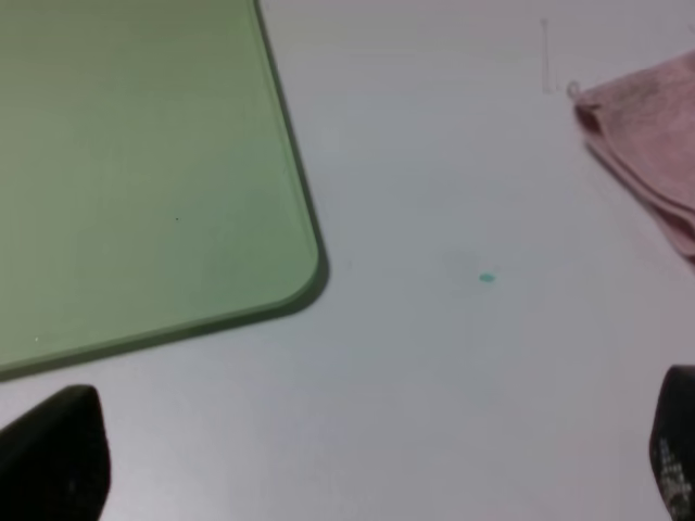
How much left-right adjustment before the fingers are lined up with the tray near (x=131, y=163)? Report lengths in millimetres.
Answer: My estimate is 158 mm left.
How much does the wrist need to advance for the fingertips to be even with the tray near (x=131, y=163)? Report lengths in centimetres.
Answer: 35.8 cm.
